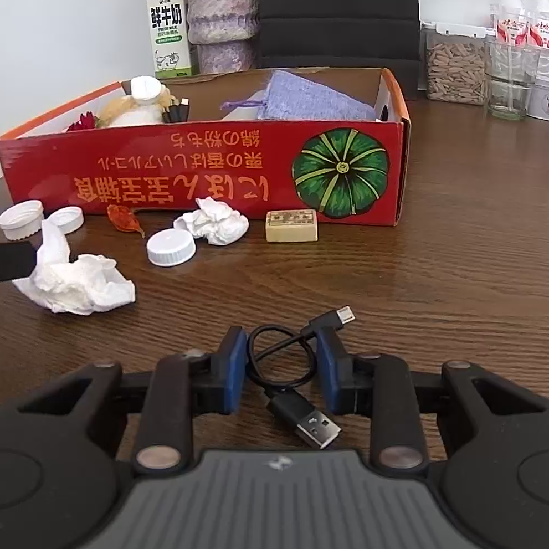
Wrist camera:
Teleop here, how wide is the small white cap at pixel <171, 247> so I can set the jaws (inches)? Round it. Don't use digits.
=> one inch
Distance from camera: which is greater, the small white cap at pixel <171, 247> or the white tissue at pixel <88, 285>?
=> the small white cap
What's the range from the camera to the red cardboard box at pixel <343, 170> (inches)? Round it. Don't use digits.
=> ten inches
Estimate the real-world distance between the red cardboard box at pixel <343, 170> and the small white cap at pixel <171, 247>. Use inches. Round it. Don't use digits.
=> four inches
